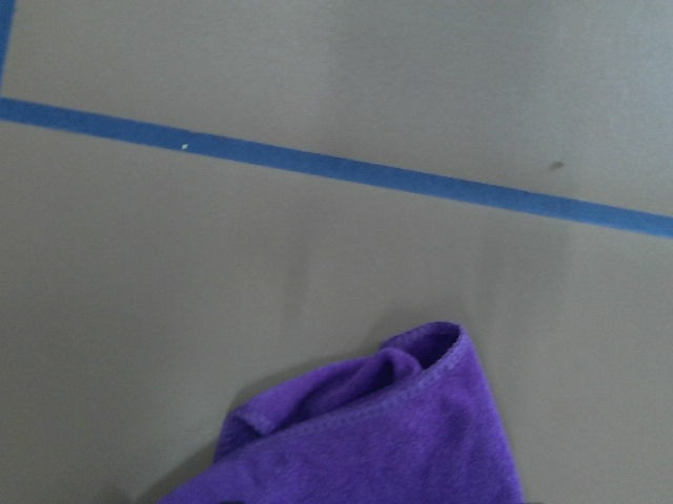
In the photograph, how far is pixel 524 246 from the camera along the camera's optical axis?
9.05 inches

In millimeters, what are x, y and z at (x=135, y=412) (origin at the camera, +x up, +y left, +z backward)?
(-73, 91, -219)

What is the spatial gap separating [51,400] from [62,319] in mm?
37

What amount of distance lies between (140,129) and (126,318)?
84 mm

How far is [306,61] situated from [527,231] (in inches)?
5.09

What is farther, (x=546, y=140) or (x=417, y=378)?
(x=546, y=140)

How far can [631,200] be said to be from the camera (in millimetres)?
233

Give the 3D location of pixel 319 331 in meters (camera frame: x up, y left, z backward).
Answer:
(-0.037, 0.009, -0.224)

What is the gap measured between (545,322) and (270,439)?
0.14 m

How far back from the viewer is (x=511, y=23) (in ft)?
0.74

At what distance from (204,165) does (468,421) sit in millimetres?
159

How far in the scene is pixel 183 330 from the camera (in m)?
0.22

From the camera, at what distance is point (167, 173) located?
8.52 inches

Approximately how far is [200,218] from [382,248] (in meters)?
0.08

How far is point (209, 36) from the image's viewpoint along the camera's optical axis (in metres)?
0.22

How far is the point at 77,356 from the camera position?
8.51 inches

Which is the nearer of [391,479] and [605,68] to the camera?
[391,479]

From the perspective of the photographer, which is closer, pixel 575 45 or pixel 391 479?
pixel 391 479

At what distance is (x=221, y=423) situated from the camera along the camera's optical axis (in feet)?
0.73

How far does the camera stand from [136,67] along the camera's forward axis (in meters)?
0.21

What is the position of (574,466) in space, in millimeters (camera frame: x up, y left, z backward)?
(-105, -115, -235)
